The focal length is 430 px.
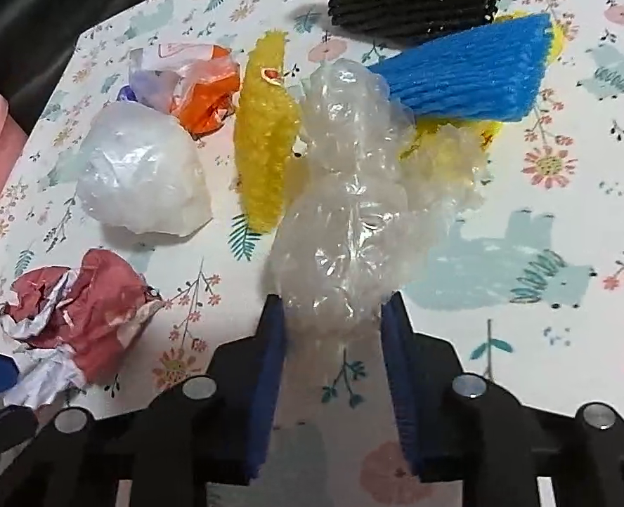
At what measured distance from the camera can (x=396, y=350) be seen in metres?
0.098

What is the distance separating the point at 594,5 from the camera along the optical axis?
173 mm

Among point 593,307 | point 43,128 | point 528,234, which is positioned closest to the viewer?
point 593,307

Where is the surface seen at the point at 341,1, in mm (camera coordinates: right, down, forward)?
(16, -141, 213)

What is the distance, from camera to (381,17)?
7.97 inches

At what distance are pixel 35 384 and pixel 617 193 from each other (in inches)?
9.46

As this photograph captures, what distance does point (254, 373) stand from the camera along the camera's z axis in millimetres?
91

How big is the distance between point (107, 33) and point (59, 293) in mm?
324

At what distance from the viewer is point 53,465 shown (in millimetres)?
60

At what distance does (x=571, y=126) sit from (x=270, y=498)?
0.182 meters

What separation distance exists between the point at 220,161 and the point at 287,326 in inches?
4.79

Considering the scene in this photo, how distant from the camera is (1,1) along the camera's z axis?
1045 mm

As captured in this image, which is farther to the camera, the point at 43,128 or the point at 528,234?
the point at 43,128

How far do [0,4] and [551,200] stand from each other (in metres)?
1.723

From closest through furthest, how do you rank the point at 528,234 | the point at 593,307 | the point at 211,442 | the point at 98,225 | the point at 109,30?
the point at 211,442
the point at 593,307
the point at 528,234
the point at 98,225
the point at 109,30

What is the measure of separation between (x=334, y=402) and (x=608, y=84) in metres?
0.176

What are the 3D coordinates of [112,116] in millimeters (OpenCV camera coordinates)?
(-86, -56, 165)

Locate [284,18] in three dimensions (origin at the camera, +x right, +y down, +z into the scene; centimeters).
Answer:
(-2.1, -15.8, 26.2)

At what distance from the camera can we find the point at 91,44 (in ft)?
1.191

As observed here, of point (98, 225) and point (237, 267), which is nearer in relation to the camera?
point (237, 267)

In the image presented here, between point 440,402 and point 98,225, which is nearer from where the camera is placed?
point 440,402

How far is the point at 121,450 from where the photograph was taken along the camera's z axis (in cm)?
7.1

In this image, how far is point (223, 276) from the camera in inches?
7.06
